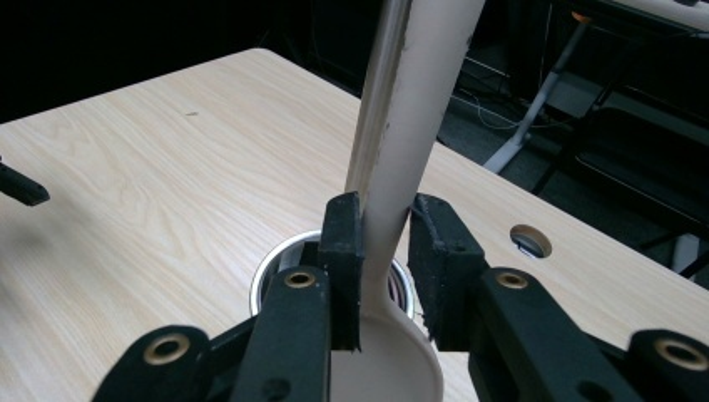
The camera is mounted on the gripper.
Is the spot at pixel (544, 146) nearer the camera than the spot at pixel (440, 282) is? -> No.
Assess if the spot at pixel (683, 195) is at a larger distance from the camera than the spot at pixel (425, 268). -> Yes.
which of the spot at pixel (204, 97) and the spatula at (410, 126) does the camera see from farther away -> The spot at pixel (204, 97).
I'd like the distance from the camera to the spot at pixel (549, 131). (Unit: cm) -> 183.3 cm.
